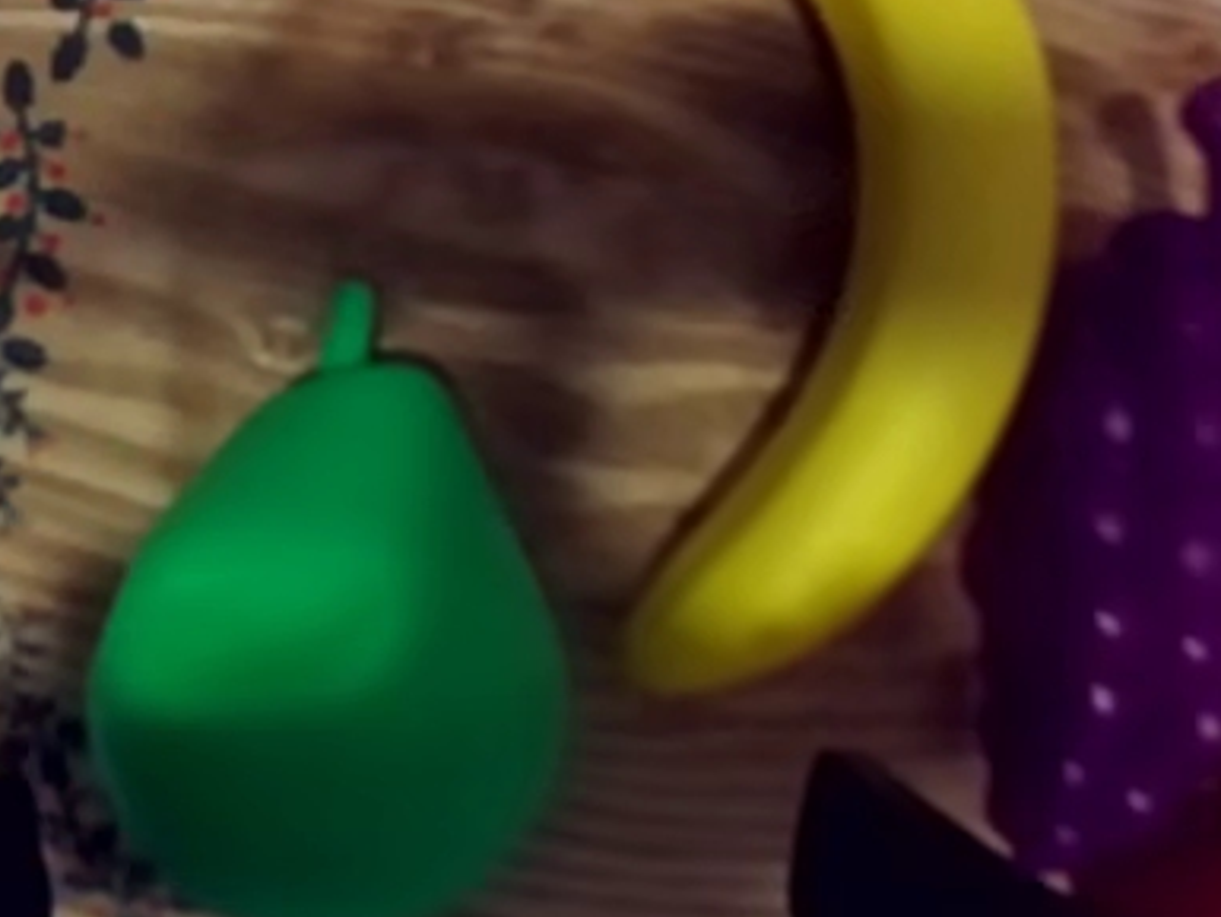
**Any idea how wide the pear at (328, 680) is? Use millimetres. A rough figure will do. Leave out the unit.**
59

